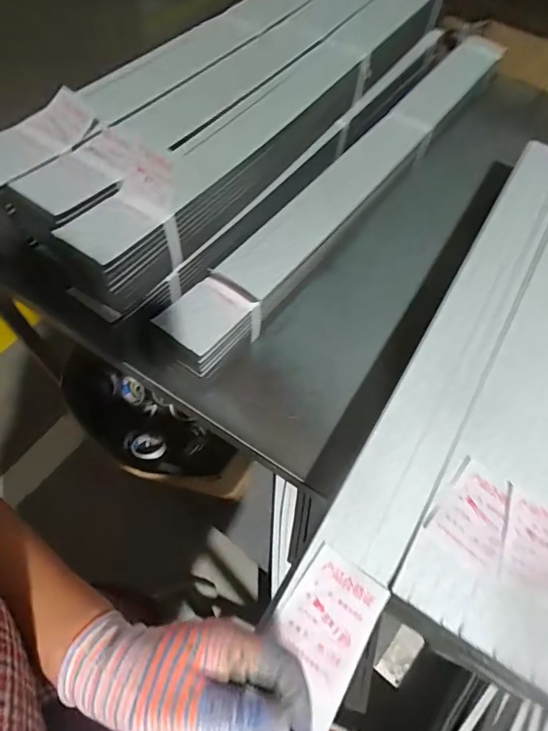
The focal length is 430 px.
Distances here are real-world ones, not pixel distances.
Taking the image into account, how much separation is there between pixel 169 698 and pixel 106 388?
1083 millimetres

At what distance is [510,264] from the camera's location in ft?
2.099

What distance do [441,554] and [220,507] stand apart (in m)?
0.900

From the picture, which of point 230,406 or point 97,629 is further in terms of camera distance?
point 230,406

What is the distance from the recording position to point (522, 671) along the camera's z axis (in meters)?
0.382

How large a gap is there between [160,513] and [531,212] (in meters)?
1.150

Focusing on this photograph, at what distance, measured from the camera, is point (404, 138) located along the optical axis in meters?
0.763

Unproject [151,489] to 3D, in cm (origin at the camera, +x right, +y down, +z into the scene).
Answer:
(-36.2, 36.4, 125.4)

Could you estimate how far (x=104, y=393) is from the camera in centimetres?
123.0

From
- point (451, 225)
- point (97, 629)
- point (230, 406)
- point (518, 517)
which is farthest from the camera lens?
point (451, 225)

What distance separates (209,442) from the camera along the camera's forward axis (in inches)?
44.17

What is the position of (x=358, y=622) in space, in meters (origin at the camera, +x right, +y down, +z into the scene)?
(0.080, 0.243, 0.401)

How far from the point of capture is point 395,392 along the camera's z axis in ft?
1.694

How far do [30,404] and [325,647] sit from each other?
1.226 metres

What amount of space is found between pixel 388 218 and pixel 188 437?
725 mm

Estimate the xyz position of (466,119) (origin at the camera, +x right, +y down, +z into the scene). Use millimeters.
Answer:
(415, -530, 916)

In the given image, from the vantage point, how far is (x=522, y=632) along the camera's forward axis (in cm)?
39.4

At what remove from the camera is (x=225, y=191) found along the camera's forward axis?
1.947ft

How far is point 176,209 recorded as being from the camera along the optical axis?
52.1 centimetres

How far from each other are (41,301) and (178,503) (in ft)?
2.473

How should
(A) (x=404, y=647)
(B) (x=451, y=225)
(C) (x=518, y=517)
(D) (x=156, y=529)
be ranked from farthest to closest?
(D) (x=156, y=529) → (A) (x=404, y=647) → (B) (x=451, y=225) → (C) (x=518, y=517)

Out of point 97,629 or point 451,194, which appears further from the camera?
point 451,194

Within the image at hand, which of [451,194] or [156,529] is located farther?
[156,529]
